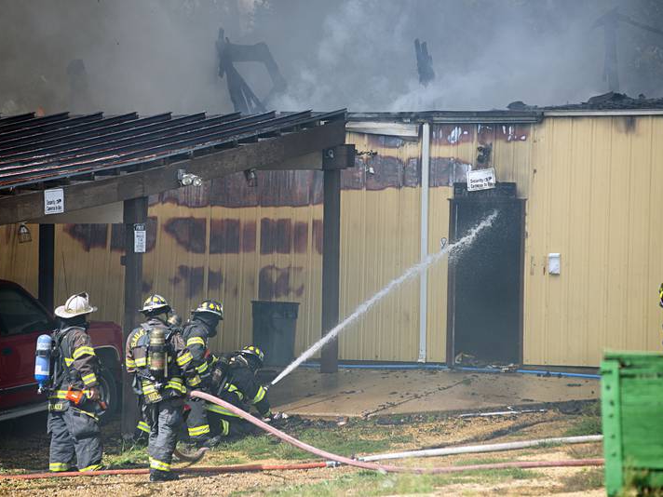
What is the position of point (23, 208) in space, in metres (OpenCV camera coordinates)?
(-2.87, -0.38, 14.24)

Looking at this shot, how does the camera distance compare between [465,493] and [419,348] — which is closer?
[465,493]

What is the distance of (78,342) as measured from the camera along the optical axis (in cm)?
1485

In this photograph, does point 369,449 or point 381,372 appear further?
point 381,372

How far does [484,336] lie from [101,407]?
11.0 meters

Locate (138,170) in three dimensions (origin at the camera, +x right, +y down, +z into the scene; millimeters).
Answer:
(-2087, -840, 16501)

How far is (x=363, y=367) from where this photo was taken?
24.8 metres

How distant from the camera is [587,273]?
23563 mm

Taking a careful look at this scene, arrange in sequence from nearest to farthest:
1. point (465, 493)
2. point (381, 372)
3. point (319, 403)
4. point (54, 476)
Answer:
point (465, 493)
point (54, 476)
point (319, 403)
point (381, 372)

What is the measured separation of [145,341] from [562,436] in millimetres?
4485

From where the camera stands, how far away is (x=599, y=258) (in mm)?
23530

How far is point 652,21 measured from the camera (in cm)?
5557

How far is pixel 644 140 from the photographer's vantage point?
76.4ft

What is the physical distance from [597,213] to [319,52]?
4031cm

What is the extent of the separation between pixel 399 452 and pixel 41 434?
573 cm

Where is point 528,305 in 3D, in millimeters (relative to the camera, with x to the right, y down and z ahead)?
(3087, 898, 23898)

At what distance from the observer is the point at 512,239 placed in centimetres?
2443

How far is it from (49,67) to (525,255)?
38.9 metres

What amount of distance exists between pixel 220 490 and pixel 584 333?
438 inches

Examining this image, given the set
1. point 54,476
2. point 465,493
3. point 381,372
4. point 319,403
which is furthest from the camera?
point 381,372

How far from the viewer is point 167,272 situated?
26.5m

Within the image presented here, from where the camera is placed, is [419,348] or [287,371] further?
[419,348]

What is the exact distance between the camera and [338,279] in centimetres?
2289
